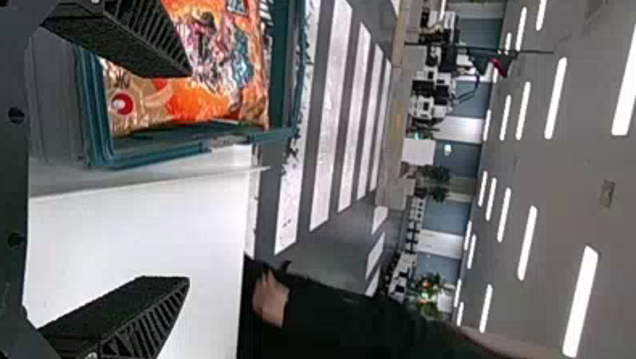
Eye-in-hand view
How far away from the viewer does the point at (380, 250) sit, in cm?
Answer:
844.6
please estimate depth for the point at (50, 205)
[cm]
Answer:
34.3
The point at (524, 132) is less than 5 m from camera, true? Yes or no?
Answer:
No
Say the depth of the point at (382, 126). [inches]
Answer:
245.1
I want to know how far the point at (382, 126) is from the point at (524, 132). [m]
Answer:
3.478
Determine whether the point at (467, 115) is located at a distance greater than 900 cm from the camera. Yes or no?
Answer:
Yes
